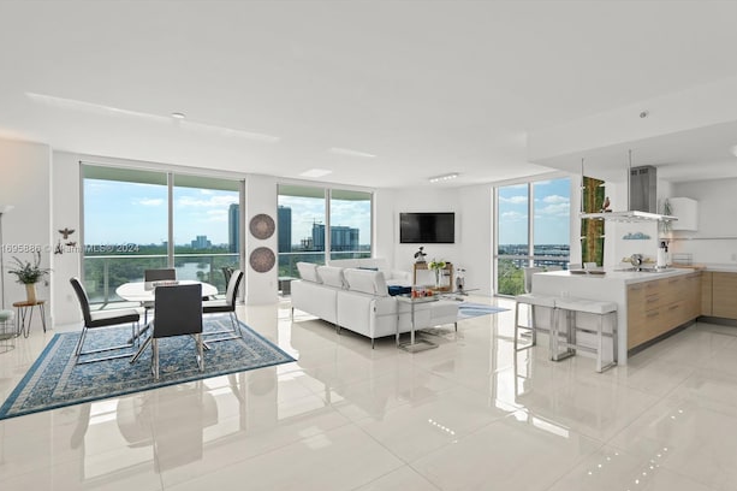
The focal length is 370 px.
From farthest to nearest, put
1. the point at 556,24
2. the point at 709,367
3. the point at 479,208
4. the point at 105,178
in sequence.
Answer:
1. the point at 479,208
2. the point at 105,178
3. the point at 709,367
4. the point at 556,24

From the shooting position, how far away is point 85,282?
650cm

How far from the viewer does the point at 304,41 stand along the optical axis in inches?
105

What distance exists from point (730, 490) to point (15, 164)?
26.3 feet

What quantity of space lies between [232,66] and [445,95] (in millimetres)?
1937

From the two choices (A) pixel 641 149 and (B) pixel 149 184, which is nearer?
(A) pixel 641 149

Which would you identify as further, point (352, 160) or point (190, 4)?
point (352, 160)

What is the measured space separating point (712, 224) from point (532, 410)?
232 inches

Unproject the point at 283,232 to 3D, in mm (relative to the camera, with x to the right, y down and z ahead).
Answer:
(-1962, -286, 8640)

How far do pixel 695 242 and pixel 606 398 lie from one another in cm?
516

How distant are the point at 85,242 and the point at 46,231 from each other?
0.96m

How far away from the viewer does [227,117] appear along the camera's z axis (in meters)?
4.23

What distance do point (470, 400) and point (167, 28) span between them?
3557 millimetres

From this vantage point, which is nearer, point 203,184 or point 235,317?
point 235,317

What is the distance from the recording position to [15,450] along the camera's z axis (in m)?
2.36

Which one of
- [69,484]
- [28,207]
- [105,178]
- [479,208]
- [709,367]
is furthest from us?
[479,208]

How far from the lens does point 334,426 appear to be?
8.70 feet

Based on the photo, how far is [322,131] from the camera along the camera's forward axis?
482cm

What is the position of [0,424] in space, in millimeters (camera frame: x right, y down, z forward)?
(-2637, 1282, 2684)

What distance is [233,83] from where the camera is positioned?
11.0ft

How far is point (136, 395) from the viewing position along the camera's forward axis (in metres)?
3.21

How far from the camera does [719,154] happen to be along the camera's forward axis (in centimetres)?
446

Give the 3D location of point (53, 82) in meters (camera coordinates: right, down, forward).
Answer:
(-2.78, -1.44, 3.33)
